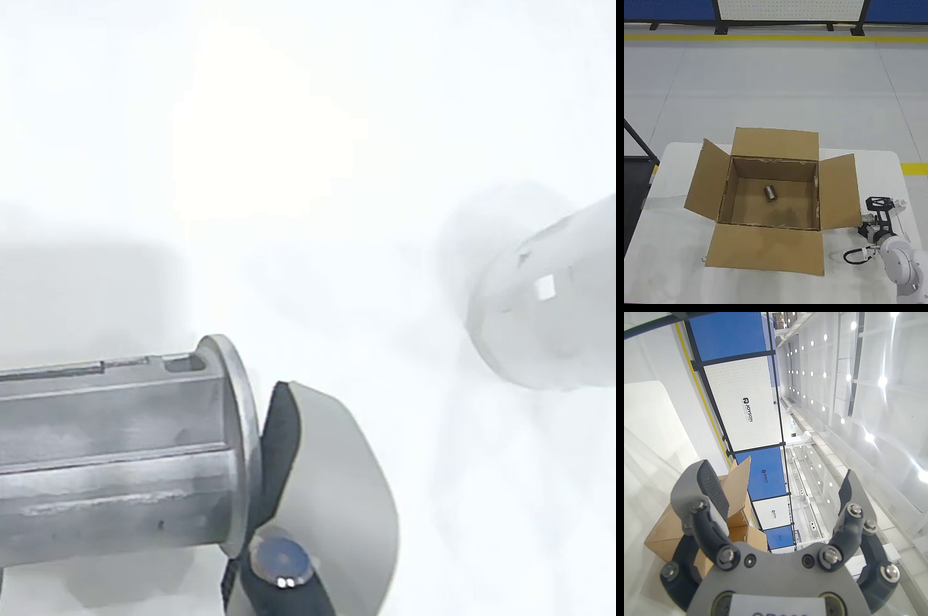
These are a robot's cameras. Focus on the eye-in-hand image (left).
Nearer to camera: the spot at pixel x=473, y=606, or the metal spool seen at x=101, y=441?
the metal spool seen at x=101, y=441
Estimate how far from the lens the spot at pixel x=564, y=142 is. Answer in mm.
192 millimeters
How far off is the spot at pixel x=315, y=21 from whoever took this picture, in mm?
183 millimeters
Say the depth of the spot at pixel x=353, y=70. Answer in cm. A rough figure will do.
18 centimeters
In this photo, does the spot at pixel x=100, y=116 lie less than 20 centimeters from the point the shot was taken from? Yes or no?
yes
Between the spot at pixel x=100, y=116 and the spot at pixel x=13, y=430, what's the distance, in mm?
108 millimeters
